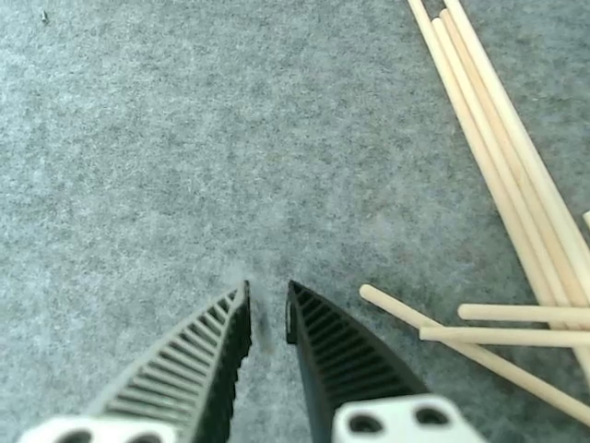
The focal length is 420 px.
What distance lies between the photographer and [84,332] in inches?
7.20

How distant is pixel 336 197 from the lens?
188 millimetres

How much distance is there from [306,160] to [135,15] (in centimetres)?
13.7

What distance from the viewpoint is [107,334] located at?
0.181 metres

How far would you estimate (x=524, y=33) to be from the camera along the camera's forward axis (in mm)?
201

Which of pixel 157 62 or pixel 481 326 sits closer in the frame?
pixel 481 326

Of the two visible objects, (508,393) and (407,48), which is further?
(407,48)

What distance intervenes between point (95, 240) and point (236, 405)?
0.100m

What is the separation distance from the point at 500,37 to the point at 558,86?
0.036 metres

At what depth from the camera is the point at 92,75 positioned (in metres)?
0.228

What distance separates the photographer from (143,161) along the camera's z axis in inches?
8.13

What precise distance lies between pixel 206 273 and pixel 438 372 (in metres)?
0.104

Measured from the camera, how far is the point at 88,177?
20.8 centimetres

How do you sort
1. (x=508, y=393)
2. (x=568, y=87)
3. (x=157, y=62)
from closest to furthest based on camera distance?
1. (x=508, y=393)
2. (x=568, y=87)
3. (x=157, y=62)

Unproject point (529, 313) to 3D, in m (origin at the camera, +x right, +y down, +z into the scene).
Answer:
(0.090, 0.035, 0.159)

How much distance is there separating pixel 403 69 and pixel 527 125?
0.205 feet

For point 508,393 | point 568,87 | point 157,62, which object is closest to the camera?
point 508,393

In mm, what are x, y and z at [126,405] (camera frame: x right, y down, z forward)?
(-31, 35, 79)

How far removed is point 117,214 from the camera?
0.652ft

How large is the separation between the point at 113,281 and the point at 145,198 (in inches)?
1.61

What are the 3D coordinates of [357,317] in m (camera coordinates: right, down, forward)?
(0.026, 0.039, 0.171)

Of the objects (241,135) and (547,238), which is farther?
(241,135)

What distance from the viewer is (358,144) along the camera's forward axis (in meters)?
0.194
